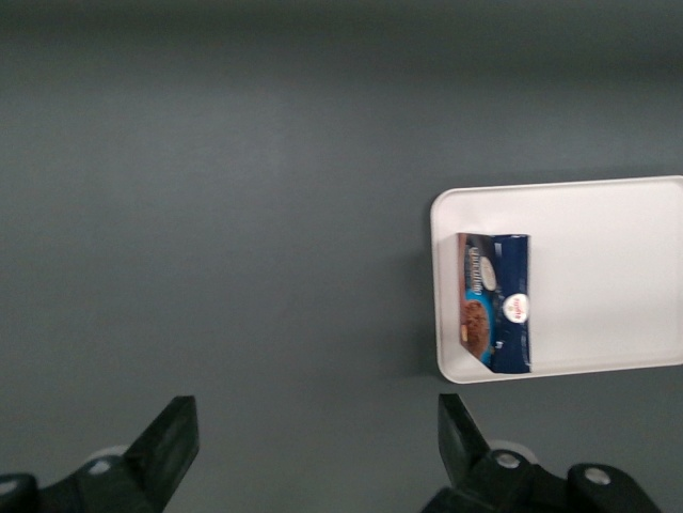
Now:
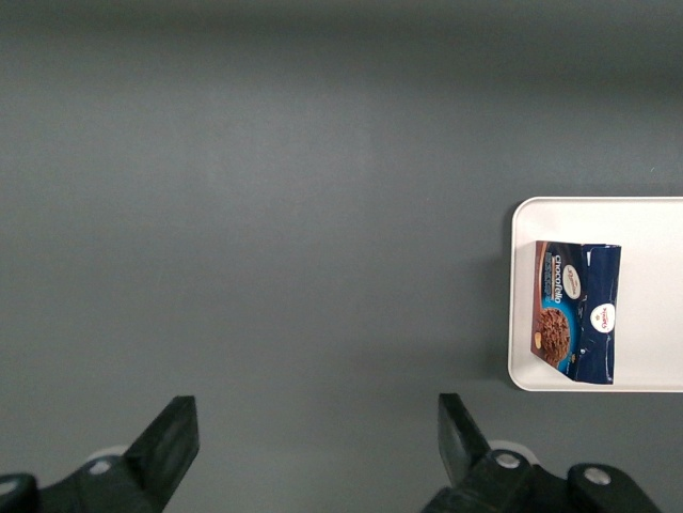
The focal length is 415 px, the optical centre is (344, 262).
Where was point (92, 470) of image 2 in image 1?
on the gripper
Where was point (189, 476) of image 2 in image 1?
[211, 353]
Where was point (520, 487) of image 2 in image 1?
on the gripper
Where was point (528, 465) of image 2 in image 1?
on the gripper
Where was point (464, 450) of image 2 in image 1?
on the gripper
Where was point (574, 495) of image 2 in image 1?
on the gripper
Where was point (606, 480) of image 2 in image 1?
on the gripper
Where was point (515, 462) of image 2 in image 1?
on the gripper
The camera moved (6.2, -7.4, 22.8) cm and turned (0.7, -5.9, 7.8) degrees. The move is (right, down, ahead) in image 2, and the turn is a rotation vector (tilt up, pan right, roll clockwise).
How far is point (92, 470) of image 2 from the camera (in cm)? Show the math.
In image 1: it moves with the camera, so can't triangulate
Estimated depth ≈ 10.3 cm
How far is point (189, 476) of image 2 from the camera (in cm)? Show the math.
In image 1: (211, 353)
Lens distortion: small
Without the rotation = (211, 353) rotated by (-0.7, 5.9, -7.8) degrees = (270, 370)
Shift in y = 370 - 476 = -106 px
Pixels from centre = 370 - 262 = 108 px
Depth = (focal length × move down - pixels from centre × move ahead) / shift = (415 × (-7.4) - 108 × 22.8) / (-106) = (-3071 - 2462.4) / (-106) = -5533.4 / (-106) = 52.2 cm
